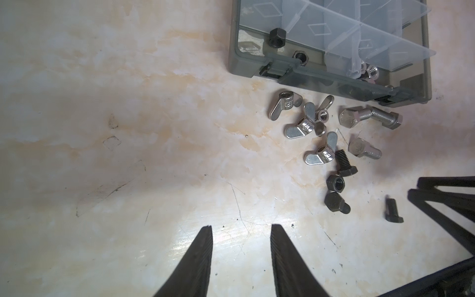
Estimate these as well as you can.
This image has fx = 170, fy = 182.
If the photo were mistakenly rotated 180 degrees and then flipped left-to-right, which side of centre would the black bolt at 347,170 be on, right or left?
=> right
Seen from the wrist camera, if the arm fetches the black bolt at 347,170 and brings it back to the gripper's starting point, is the trip out a move to the left?
=> no
